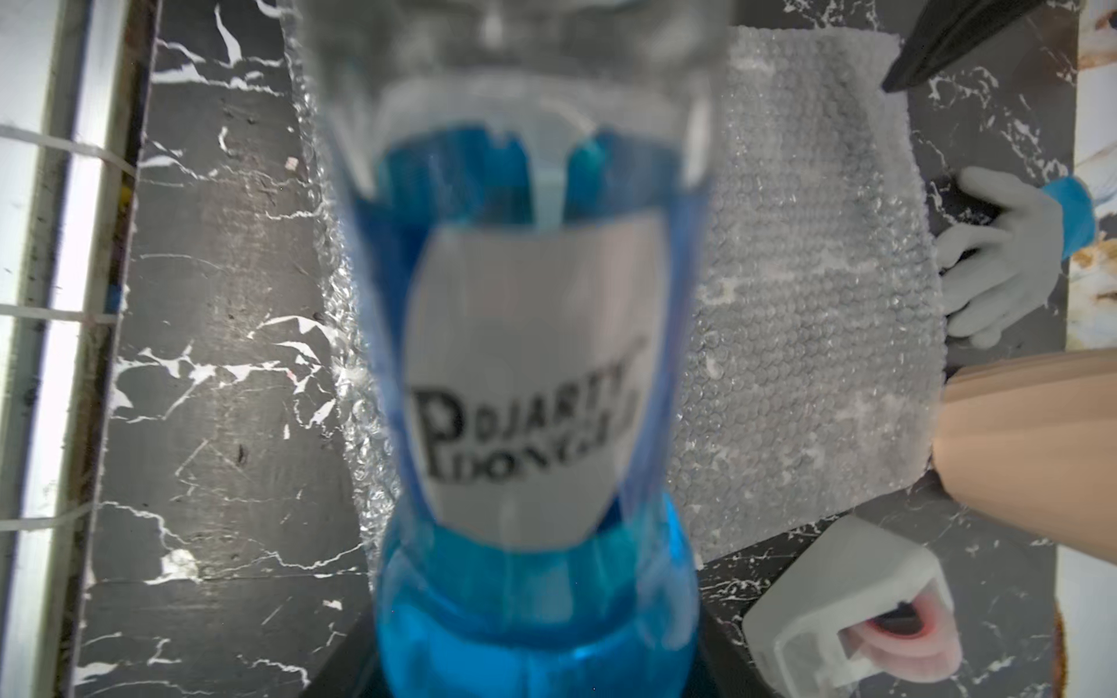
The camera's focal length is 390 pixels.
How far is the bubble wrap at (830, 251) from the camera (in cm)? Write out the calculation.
True size ≈ 35.1 cm
Endpoints: (791, 527), (862, 31)
Apparent size = √((862 − 791)² + (527 − 31)²) = 501 px
Distance = focal length × true size ÷ apparent size = 390 × 35.1 ÷ 501 = 27.3 cm
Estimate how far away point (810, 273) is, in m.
0.277
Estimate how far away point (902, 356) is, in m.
0.302
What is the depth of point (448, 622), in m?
0.060
